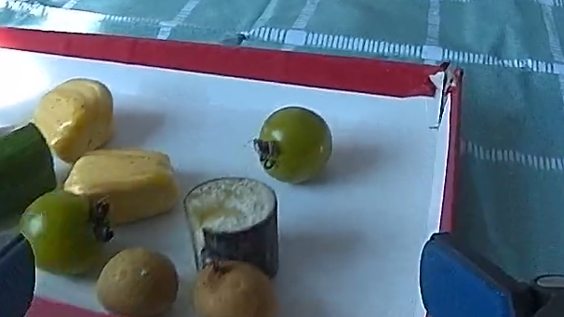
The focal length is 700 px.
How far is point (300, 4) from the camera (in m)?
0.51
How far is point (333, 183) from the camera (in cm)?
32.4
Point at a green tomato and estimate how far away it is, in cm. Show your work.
Position in the image: (293, 147)
Edges: (261, 128), (327, 161)
Span in the image = sqrt((327 - 261)**2 + (161 - 128)**2) = 74 px
Real span ~ 3.4 cm
Depth = focal length * real span / span in the image = 700 * 3.4 / 74 = 32.2 cm
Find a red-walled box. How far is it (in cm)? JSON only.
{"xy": [206, 125], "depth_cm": 36.9}
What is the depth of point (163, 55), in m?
0.39
